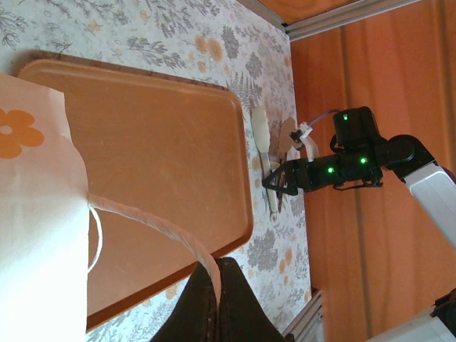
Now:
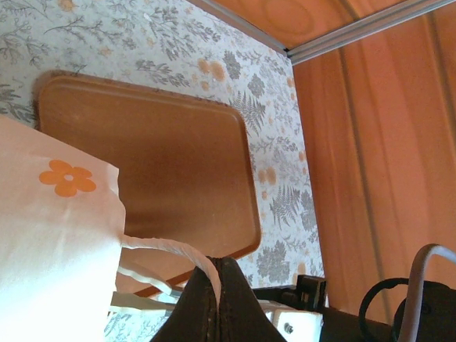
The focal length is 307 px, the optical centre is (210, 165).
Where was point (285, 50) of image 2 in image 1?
[284, 25]
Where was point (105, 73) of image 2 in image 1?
[93, 54]
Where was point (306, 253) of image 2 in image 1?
[293, 238]
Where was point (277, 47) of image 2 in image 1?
[276, 21]
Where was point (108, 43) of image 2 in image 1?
[96, 17]
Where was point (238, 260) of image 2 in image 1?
[231, 253]
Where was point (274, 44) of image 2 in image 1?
[273, 18]
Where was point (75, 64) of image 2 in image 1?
[58, 43]
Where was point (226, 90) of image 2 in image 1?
[223, 71]
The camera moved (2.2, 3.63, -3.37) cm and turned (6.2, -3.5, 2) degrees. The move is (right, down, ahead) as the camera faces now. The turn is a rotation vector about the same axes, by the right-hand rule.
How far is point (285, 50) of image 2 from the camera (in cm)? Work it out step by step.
Same point in image 1: (284, 25)
Lens distortion: small
Corrected for the turn = (284, 25) rotated by (-6.2, 3.5, -2) degrees = (296, 59)
Parallax in x = 296 − 285 = 11 px
Pixels from centre = 296 − 210 = 86 px
Depth = (focal length × move right − pixels from centre × move ahead) / parallax = (307 × 2.2 − 86 × (-3.37)) / 11 = (675.4 − (-289.82)) / 11 = 965.22 / 11 = 87.7 cm
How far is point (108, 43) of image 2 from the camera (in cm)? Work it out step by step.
Same point in image 1: (96, 17)
Lens distortion: small
Corrected for the turn = (96, 17) rotated by (-6.2, 3.5, -2) degrees = (117, 62)
Parallax in y = 62 − 43 = 19 px
Pixels from centre = 62 − 165 = -103 px
Depth = (focal length × move down − pixels from centre × move ahead) / parallax = (307 × 3.63 − (-103) × (-3.37)) / 19 = (1114.41 − 347.11) / 19 = 767.3 / 19 = 40.4 cm
